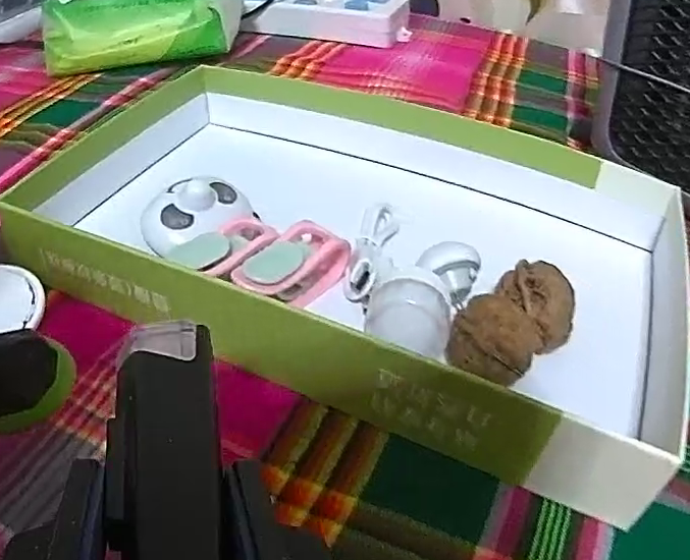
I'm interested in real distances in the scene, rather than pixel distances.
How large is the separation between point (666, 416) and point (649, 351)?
0.05 m

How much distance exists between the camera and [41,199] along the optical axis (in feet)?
0.74

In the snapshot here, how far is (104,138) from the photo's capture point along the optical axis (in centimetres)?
25.2

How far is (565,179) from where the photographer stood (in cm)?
26.5

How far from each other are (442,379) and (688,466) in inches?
3.99

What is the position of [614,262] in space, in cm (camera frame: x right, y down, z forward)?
(11.9, -0.9, 25.7)

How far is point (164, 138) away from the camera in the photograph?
0.966 ft

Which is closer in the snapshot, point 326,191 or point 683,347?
point 683,347

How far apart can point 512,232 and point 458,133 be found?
49 millimetres

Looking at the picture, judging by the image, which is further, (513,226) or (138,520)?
(513,226)

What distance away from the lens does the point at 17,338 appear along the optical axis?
116 mm

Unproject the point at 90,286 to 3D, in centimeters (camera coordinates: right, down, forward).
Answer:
(-8.9, 0.2, 20.7)

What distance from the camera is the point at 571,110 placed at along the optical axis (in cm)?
38.9

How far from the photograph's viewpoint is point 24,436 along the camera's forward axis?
16.9cm

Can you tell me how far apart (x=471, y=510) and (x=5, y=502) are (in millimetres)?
133

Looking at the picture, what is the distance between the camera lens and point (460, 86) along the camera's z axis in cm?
40.2
